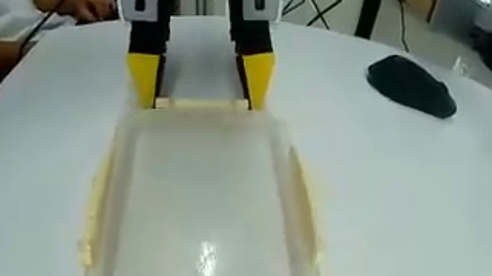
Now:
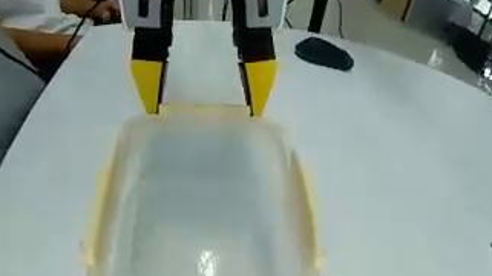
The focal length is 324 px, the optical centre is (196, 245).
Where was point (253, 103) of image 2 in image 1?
moved
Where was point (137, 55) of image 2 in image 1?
moved
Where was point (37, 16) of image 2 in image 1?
out of view
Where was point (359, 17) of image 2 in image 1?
[384, 18]
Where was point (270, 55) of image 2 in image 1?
moved
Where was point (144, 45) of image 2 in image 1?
moved
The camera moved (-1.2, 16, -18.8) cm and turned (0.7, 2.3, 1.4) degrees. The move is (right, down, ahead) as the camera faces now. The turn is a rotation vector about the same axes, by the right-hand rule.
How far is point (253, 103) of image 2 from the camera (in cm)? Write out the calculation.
Match in image 1: it moved, so can't triangulate
Depth: about 19.9 cm
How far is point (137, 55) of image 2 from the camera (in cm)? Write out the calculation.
Match in image 1: it moved, so can't triangulate
Depth: about 18.0 cm
